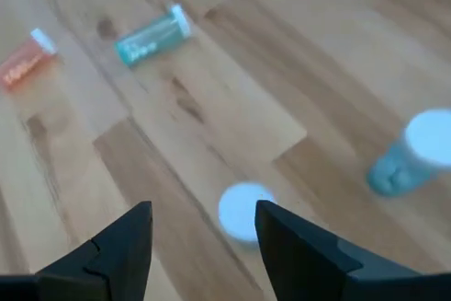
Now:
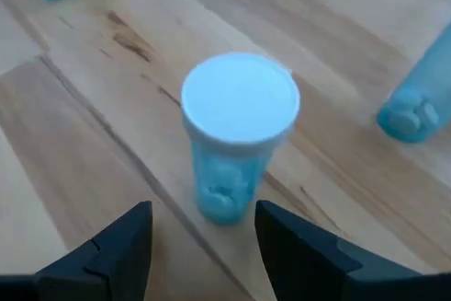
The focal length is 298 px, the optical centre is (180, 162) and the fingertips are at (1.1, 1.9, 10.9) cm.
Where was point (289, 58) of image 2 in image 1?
[306, 120]
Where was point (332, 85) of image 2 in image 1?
[336, 145]
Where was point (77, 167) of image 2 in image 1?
[159, 205]
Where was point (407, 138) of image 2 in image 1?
[386, 193]
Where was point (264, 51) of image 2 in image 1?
[288, 115]
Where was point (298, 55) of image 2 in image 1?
[313, 118]
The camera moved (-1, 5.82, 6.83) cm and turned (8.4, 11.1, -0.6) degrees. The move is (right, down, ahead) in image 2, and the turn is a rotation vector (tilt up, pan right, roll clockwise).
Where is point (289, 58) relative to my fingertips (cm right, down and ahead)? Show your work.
Same point in image 1: (306, 120)
Lens distortion: small
Corrected for the turn = (306, 120) rotated by (-8.4, -11.1, 0.6) degrees = (242, 166)
Disparity in y = 166 - 58 = 108 px
Pixels from centre = 166 - 162 = 4 px
Depth = (focal length × move down - pixels from centre × move ahead) / disparity = (298 × 5.82 - 4 × 6.83) / 108 = (1734.36 - 27.32) / 108 = 1707.04 / 108 = 15.8 cm
Right of the camera = (x - centre x) × depth / focal length = (289 - 180) × 15.8 / 298 = 5.8 cm
Down from the camera = (y - centre y) × depth / focal length = (58 - 162) × 15.8 / 298 = -5.5 cm
Offset = (right, down, depth) - fingertips = (5.8, -5.5, 15.8) - (1.1, 1.9, 10.9) = (4.7, -7.4, 4.9) cm
Between the fingers? no
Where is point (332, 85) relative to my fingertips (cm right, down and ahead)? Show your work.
Same point in image 1: (336, 145)
Lens distortion: small
Corrected for the turn = (336, 145) rotated by (-8.4, -11.1, 0.6) degrees = (269, 190)
Disparity in y = 190 - 85 = 105 px
Pixels from centre = 190 - 162 = 28 px
Depth = (focal length × move down - pixels from centre × move ahead) / disparity = (298 × 5.82 - 28 × 6.83) / 105 = (1734.36 - 191.24) / 105 = 1543.12 / 105 = 14.7 cm
Right of the camera = (x - centre x) × depth / focal length = (332 - 180) × 14.7 / 298 = 7.5 cm
Down from the camera = (y - centre y) × depth / focal length = (85 - 162) × 14.7 / 298 = -3.8 cm
Offset = (right, down, depth) - fingertips = (7.5, -3.8, 14.7) - (1.1, 1.9, 10.9) = (6.4, -5.7, 3.8) cm
Between the fingers? no
